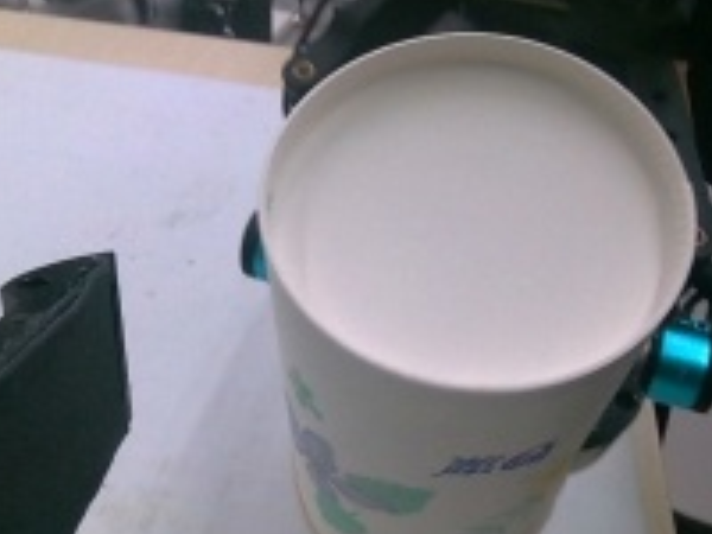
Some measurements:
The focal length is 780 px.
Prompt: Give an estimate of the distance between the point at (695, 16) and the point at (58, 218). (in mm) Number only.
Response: 302

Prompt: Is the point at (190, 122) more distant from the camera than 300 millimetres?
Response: yes

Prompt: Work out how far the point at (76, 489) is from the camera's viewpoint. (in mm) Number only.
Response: 88

